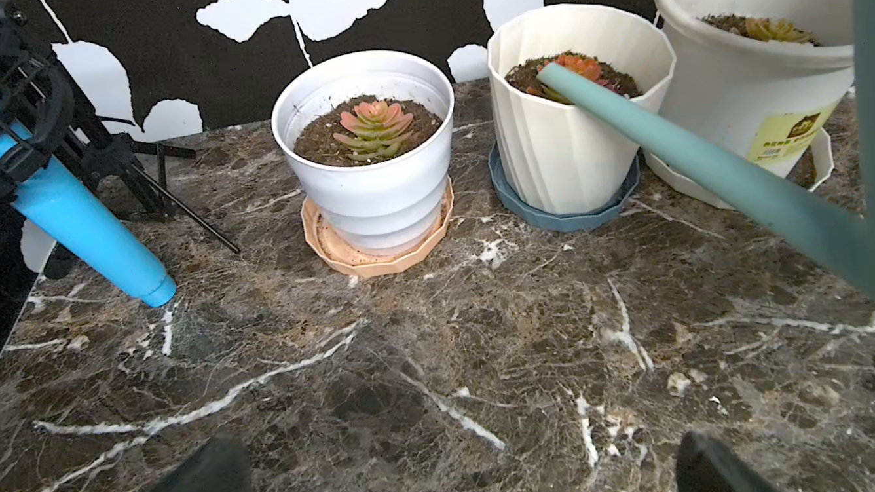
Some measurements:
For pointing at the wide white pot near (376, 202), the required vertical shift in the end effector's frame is down.
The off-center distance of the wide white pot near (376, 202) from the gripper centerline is 5.7 cm left.
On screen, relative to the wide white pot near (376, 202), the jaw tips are lower.
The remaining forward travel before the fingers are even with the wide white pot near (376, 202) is 20.9 cm.
